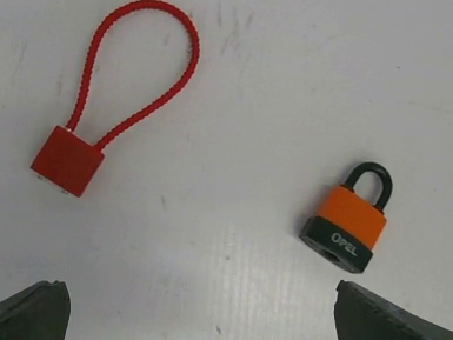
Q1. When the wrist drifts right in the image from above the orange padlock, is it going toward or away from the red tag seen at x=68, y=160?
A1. away from

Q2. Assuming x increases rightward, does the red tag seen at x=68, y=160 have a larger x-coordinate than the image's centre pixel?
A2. no

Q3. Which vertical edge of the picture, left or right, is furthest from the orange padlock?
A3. left

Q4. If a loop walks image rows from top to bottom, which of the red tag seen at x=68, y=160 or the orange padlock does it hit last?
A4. the orange padlock

